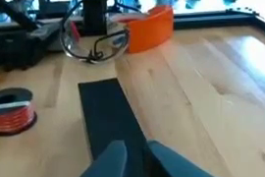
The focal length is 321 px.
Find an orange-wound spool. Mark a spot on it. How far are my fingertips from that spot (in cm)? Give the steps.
Where the fingertips would meet: at (145, 158), depth ≈ 10.9 cm
Orange-wound spool: at (6, 111), depth ≈ 38.7 cm
Forward = object depth - fingertip depth = 38.7 - 10.9 = 27.8 cm
Right of the fingertips ≈ -14.1 cm
Down from the fingertips ≈ -0.9 cm
Distance = √(forward² + right² + down²) = √(27.8² + (-14.1)² + (-0.9)²) = 31.2 cm
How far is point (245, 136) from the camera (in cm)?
38.0
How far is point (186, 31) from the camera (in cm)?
75.7
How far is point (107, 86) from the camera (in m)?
0.480
